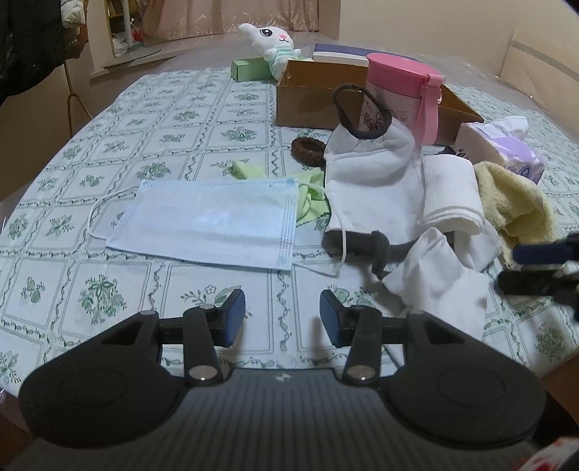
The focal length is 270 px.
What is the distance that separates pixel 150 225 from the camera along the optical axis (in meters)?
0.237

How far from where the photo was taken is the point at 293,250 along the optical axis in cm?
22.1

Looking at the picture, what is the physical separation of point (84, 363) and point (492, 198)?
12.31 inches

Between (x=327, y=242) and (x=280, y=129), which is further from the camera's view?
(x=280, y=129)

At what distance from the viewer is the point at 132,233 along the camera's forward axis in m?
0.230

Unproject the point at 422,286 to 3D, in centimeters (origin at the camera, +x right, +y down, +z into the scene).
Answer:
(9.2, 3.7, 15.6)

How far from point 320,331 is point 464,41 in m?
1.895

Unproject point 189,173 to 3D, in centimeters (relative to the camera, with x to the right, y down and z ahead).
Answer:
(-10.8, -6.5, 29.9)

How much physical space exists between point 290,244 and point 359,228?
6.7 centimetres

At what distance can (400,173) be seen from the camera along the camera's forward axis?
262 mm

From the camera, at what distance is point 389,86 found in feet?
0.774

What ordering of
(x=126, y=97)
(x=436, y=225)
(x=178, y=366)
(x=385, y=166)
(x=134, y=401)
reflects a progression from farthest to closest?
(x=126, y=97), (x=385, y=166), (x=436, y=225), (x=178, y=366), (x=134, y=401)

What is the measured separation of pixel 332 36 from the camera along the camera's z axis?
51.34 inches

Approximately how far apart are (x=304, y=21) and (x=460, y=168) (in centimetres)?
205.8

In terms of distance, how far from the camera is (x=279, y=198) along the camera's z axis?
0.817ft

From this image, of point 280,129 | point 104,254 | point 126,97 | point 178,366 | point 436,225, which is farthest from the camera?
point 126,97

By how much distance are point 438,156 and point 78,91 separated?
5.896ft

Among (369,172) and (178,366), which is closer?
(178,366)

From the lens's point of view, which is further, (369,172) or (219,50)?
(219,50)

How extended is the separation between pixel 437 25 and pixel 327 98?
1494 millimetres

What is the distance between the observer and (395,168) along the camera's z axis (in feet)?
0.852

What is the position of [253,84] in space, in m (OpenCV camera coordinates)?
(-0.065, -0.326, 0.546)

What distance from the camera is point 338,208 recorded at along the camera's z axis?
0.829ft
